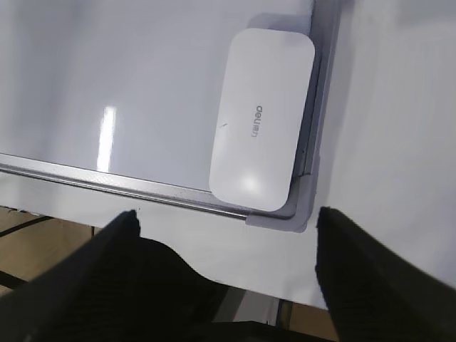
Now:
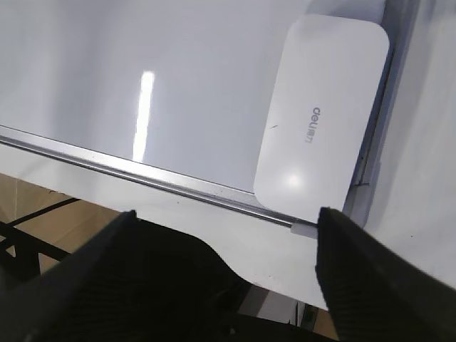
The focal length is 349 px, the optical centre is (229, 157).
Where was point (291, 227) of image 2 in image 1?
[245, 220]
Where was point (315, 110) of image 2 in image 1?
[258, 108]
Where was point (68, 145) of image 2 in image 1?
[28, 159]
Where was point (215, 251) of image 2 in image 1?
[177, 252]
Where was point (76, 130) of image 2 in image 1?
[36, 144]
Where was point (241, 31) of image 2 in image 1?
[191, 45]
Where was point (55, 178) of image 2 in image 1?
[15, 193]
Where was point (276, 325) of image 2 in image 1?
[240, 322]
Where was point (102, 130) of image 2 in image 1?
[62, 142]
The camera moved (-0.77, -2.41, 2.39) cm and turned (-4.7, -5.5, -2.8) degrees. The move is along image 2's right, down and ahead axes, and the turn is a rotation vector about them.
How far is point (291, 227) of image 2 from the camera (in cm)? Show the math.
In image 1: (245, 220)
Lens distortion: small
Without the rotation = (245, 220) rotated by (4.7, 5.5, 2.8) degrees = (276, 193)
Disparity in y = 193 − 227 = -34 px
Pixels from centre = 193 − 157 = 36 px
Depth = (focal length × move down − pixels from centre × move ahead) ÷ disparity = (349 × (-2.41) − 36 × 2.39) ÷ (-34) = (-841.09 − 86.04) ÷ (-34) = -927.13 ÷ (-34) = 27.3 cm
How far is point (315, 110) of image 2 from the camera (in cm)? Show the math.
In image 1: (258, 108)
Lens distortion: small
Without the rotation = (258, 108) rotated by (4.7, 5.5, 2.8) degrees = (296, 80)
Disparity in y = 80 − 110 = -30 px
Pixels from centre = 80 − 157 = -77 px
Depth = (focal length × move down − pixels from centre × move ahead) ÷ disparity = (349 × (-2.41) − (-77) × 2.39) ÷ (-30) = (-841.09 − (-184.03)) ÷ (-30) = -657.06 ÷ (-30) = 21.9 cm
